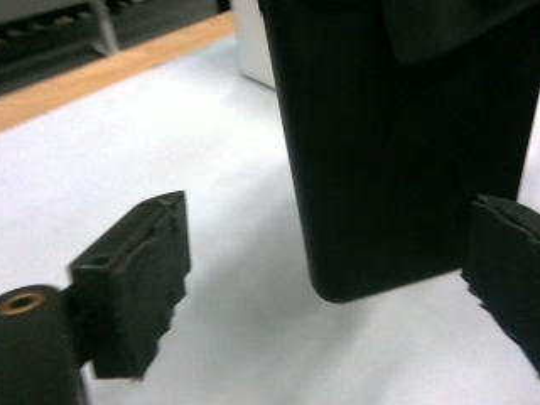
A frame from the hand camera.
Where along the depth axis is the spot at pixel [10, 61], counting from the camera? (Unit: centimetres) roughly 170.2 centimetres
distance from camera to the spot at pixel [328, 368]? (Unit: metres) roughly 0.196 metres
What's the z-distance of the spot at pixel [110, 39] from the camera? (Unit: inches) roughly 65.3 inches
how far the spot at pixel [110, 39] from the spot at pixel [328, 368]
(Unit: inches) roughly 71.8 inches
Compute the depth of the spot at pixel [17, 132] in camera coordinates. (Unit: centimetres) roughly 33.8 centimetres
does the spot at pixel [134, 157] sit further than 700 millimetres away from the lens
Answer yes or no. no
